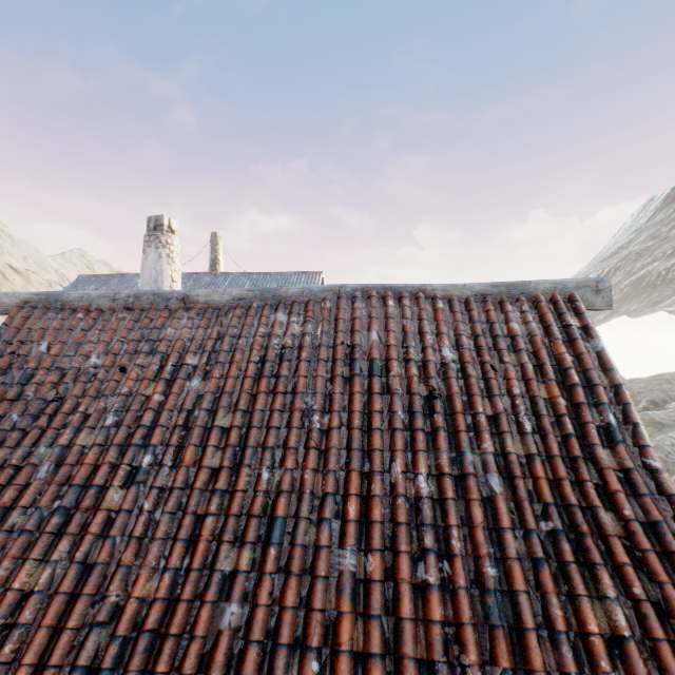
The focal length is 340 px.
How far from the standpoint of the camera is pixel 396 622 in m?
2.37

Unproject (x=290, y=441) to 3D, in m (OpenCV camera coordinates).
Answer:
(-0.46, 1.01, 3.27)

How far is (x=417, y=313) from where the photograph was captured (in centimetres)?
419

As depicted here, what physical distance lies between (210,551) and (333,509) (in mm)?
1055

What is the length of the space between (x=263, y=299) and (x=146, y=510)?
268 centimetres

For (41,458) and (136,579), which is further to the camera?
(41,458)

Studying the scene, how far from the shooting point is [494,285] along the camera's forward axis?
429 cm

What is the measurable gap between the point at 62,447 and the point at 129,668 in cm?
214

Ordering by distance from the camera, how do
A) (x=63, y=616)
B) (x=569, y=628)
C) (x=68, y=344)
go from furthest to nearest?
(x=68, y=344)
(x=63, y=616)
(x=569, y=628)

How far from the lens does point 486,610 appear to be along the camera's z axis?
237 centimetres

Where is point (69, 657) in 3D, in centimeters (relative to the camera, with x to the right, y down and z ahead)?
(-190, 227, 239)

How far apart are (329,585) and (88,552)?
2.03m

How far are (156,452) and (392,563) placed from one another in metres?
2.43

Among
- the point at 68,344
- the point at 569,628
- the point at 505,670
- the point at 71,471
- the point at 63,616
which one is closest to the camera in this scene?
the point at 505,670

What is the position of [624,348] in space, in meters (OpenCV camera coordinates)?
(33.13, 1.28, 38.91)

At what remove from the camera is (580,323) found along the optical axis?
3.92 meters

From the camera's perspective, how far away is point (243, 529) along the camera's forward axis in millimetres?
2855

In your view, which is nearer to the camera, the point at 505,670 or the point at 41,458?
the point at 505,670

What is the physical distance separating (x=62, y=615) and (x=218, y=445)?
158 cm

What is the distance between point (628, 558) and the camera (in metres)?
2.49

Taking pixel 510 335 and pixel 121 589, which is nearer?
pixel 121 589

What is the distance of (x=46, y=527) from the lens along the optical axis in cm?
294

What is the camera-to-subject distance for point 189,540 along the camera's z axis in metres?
2.82
